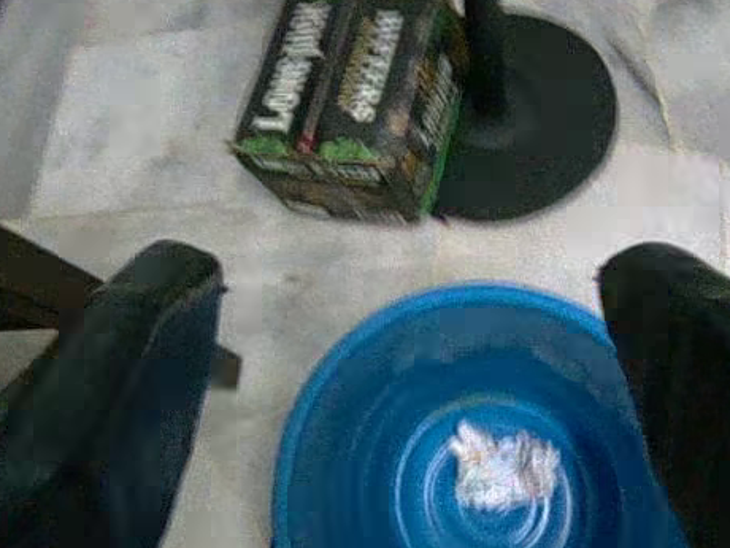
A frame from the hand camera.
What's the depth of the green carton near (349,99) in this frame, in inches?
24.8 inches

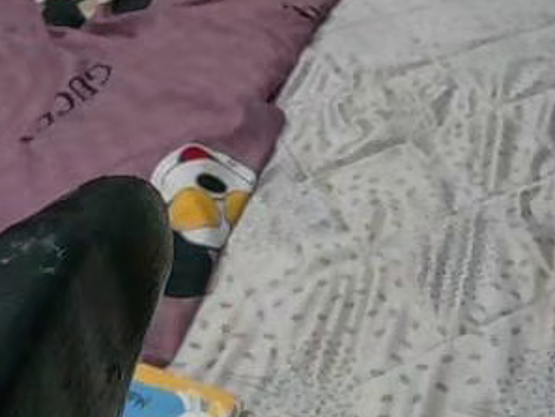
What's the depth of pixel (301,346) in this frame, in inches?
20.1 inches

